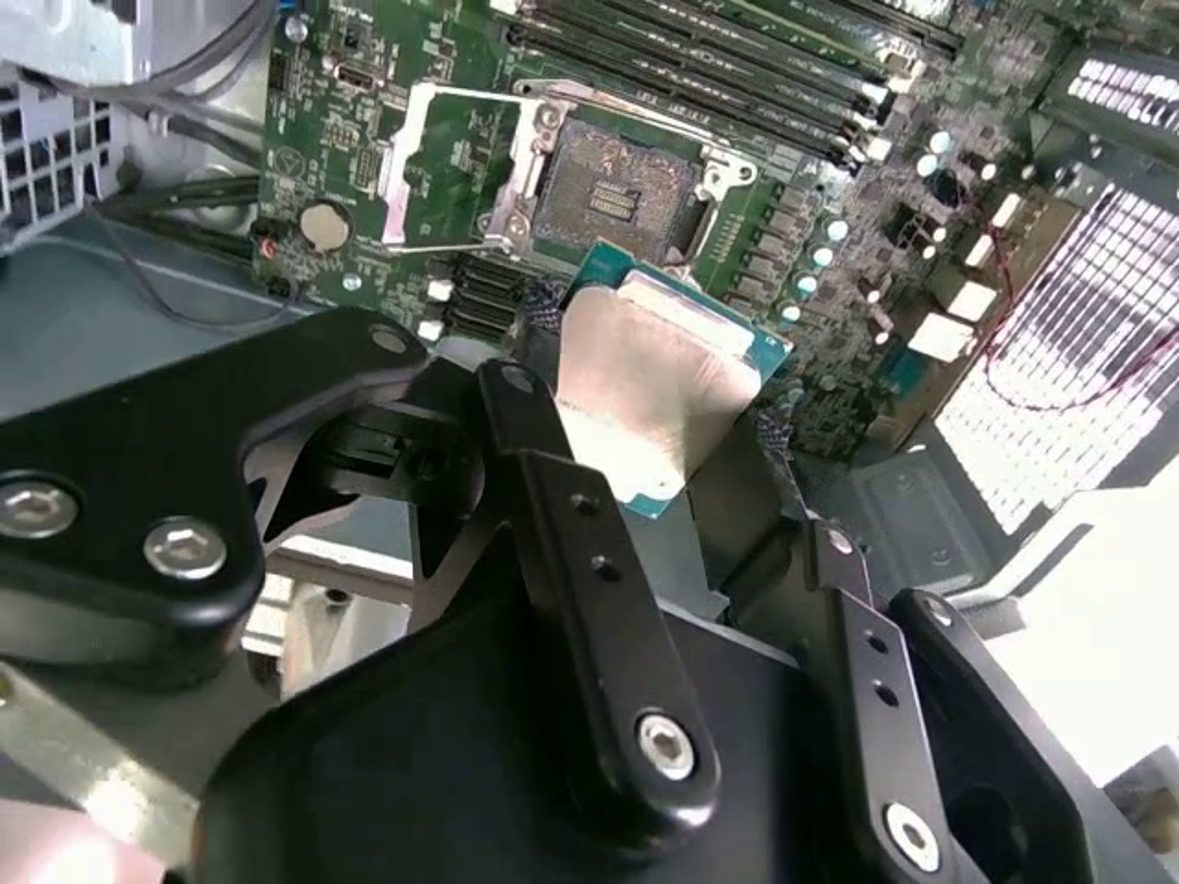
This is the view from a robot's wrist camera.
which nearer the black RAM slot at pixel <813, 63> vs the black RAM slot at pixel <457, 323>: the black RAM slot at pixel <813, 63>
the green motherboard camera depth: 296 mm
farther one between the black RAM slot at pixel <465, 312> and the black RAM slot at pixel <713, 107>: the black RAM slot at pixel <465, 312>
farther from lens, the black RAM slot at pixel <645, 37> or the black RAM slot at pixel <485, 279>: the black RAM slot at pixel <485, 279>
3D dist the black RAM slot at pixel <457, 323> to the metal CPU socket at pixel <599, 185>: 89 mm
